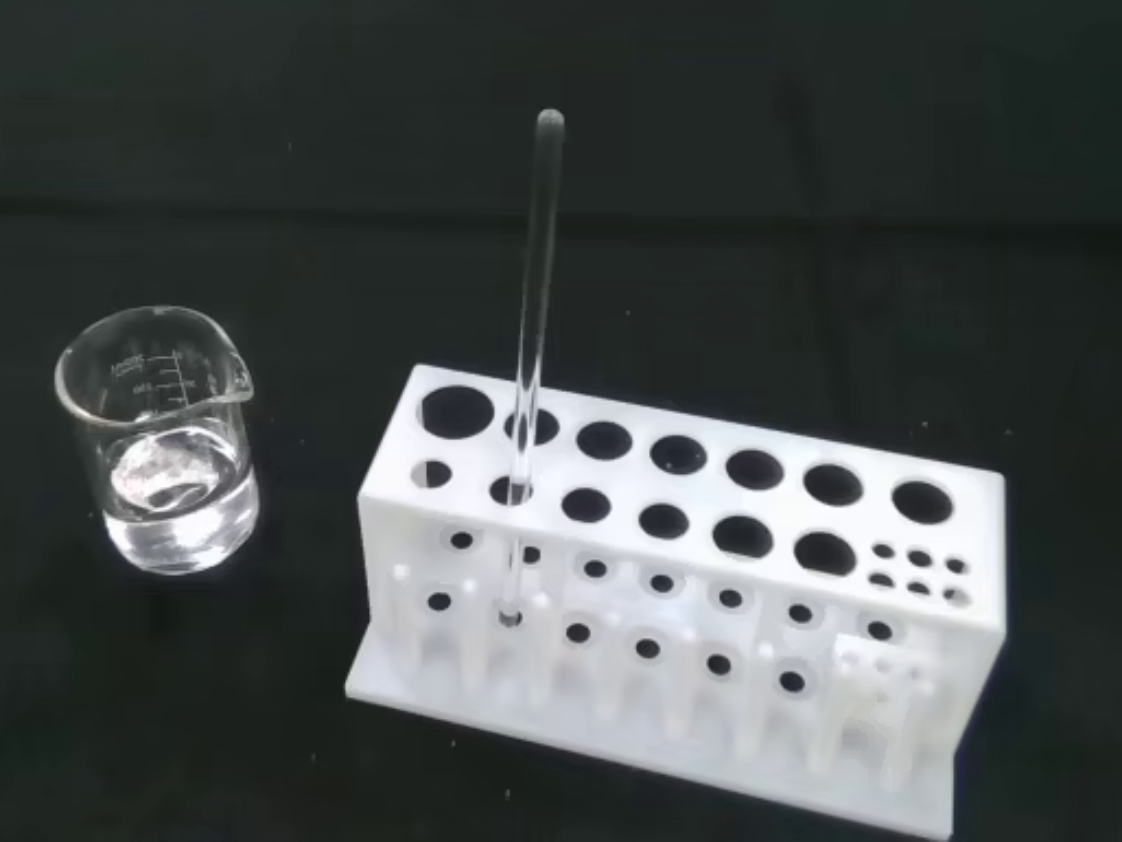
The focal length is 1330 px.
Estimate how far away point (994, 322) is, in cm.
67.7
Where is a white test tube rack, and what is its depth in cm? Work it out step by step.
Position in the image: (670, 602)
Edges: (359, 513), (993, 663)
Size in the image = sqrt((993 - 359)**2 + (663 - 513)**2) = 652 px
Real size ~ 22.7 cm
Depth = focal length * real size / size in the image = 1330 * 22.7 / 652 = 46.3 cm
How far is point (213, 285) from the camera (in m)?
0.698
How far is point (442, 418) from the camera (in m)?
0.556
